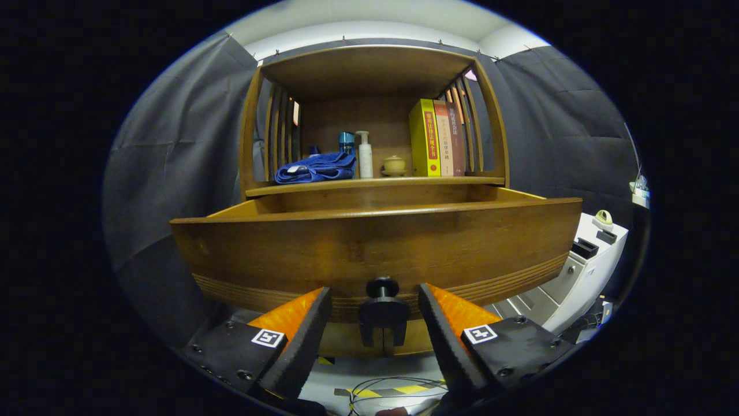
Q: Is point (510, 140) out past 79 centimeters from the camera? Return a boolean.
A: True
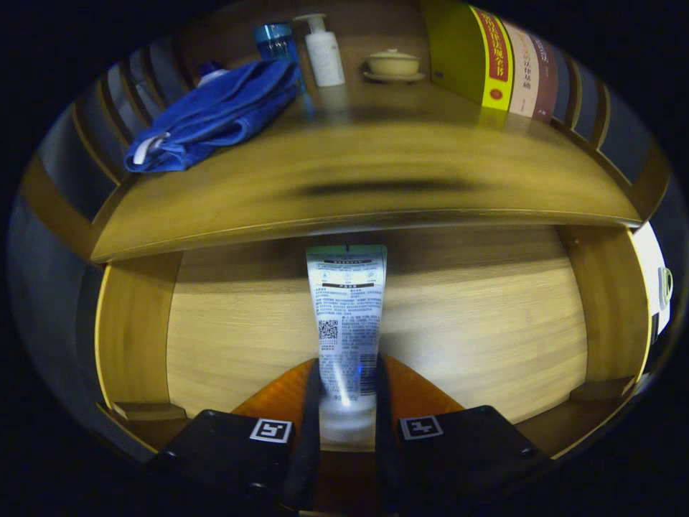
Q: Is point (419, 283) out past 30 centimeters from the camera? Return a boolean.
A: False
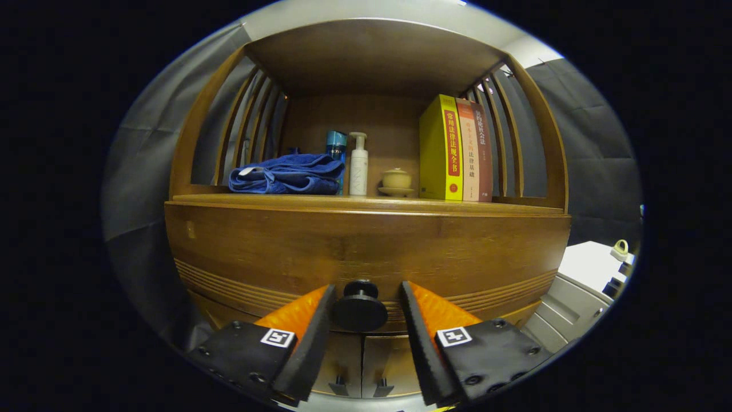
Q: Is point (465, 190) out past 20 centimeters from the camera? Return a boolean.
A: True
